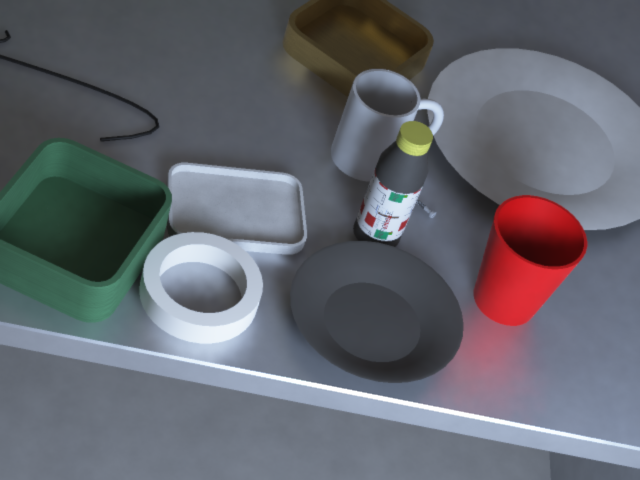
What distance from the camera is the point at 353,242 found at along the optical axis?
4.172 feet

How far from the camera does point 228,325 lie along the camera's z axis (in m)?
1.175

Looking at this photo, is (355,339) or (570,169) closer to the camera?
(355,339)

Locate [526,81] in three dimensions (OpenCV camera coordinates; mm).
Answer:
(223, -171, 1509)

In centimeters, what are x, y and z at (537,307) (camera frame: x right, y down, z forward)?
(19.6, 6.1, 126.3)

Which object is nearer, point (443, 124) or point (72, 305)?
point (72, 305)

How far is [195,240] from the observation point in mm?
1225

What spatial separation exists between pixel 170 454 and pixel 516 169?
0.988 meters

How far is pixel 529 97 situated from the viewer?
1497 mm

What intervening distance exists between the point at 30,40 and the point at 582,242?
22.52 inches

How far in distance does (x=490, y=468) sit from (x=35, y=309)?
4.323 feet

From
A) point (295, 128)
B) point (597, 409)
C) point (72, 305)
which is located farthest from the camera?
point (295, 128)

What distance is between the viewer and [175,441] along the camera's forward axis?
222.2 cm

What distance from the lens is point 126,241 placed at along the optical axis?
1.234 meters

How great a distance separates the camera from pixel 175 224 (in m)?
1.261

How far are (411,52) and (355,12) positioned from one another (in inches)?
3.11

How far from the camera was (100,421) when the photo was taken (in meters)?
2.213
